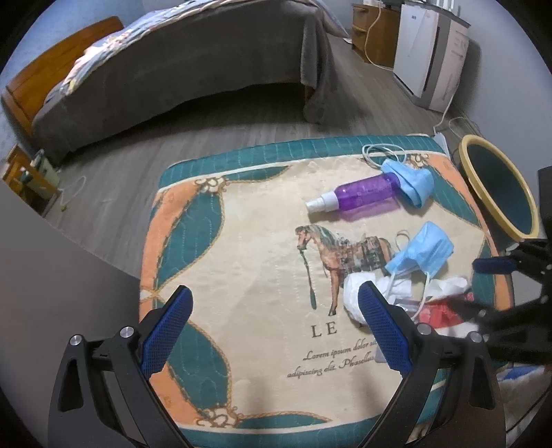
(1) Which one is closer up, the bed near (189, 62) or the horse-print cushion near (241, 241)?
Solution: The horse-print cushion
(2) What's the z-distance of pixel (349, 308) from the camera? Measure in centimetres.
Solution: About 19.1 centimetres
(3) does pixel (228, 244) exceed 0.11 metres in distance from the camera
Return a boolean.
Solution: True
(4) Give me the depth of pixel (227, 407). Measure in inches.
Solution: About 6.1 inches
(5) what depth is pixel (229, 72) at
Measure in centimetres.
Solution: About 58.8 centimetres
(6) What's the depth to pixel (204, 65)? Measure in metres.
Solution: About 0.561 metres
